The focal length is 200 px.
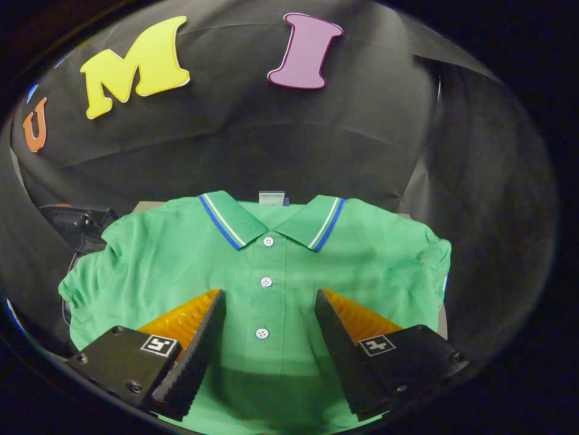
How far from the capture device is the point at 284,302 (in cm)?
15.2

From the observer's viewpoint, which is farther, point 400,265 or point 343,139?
point 343,139

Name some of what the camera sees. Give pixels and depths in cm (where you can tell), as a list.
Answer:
- green polo shirt [268,266]: 17.9 cm
- small neck label [272,198]
- black cloth wall [243,133]: 49.6 cm

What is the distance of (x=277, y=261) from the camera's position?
0.183m

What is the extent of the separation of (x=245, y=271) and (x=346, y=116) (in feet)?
1.744

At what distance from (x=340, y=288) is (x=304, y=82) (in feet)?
1.710

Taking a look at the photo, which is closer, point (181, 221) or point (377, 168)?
point (181, 221)

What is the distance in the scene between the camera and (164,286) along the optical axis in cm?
14.8

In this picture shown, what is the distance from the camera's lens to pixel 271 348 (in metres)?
0.119

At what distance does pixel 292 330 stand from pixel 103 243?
263 millimetres

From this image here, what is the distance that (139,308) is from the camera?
12.3cm

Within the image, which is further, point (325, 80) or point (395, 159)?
point (395, 159)

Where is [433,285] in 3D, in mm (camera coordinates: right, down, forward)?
(151, 77, 153)

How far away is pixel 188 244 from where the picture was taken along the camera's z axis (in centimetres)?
19.1

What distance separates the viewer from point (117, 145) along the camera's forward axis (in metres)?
0.393

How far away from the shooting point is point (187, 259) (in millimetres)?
176

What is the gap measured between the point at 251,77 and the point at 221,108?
0.400 feet

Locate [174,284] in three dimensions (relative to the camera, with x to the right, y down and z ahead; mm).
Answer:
(-106, 71, 151)
